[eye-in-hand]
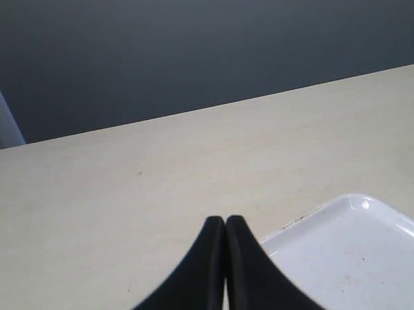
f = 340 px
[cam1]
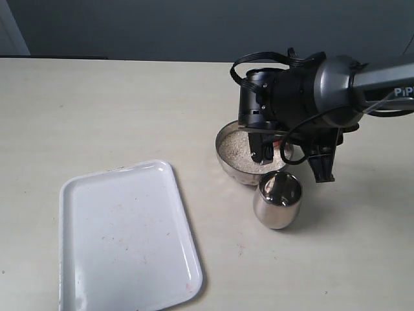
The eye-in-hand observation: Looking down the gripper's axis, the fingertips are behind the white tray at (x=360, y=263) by 7in.
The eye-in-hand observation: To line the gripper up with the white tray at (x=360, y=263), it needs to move 5in to the right.
